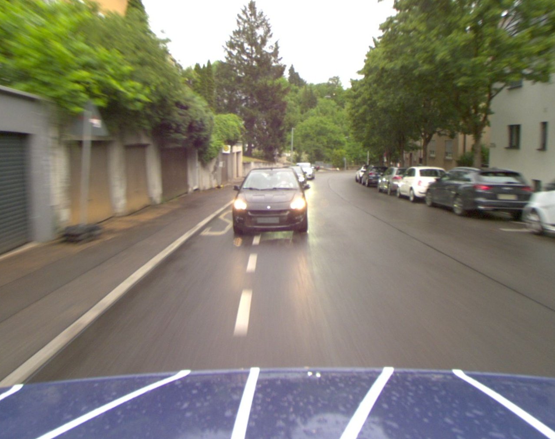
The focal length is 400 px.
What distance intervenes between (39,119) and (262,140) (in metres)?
44.3

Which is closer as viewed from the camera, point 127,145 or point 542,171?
point 127,145

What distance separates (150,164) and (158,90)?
3.75 metres

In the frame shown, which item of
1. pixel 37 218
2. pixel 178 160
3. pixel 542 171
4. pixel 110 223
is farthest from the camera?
pixel 542 171

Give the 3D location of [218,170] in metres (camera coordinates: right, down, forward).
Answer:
(-3.78, -3.10, 24.01)

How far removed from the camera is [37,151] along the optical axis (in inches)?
272

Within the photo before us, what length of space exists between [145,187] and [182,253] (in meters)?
6.34

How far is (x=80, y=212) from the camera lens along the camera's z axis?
7.57 m

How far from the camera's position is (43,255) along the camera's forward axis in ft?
23.4

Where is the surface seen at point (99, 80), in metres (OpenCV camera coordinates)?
(-3.80, -2.93, 7.88)

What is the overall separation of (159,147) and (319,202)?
688cm

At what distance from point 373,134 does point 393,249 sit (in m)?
30.0

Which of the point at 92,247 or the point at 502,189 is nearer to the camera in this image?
the point at 92,247

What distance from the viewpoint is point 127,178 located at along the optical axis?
11586 mm

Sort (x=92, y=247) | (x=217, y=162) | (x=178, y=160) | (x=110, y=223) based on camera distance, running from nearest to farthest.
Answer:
(x=92, y=247) < (x=110, y=223) < (x=178, y=160) < (x=217, y=162)

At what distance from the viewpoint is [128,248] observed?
7.91 metres

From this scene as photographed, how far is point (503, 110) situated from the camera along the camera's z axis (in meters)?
21.0

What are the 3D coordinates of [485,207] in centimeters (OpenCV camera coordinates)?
(554, -39, 1105)

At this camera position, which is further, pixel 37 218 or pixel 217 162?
pixel 217 162

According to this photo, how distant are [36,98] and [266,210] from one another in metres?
4.82

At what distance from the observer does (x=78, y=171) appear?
8752 millimetres

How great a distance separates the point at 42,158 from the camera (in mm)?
7038

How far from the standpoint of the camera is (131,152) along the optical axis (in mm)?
11939
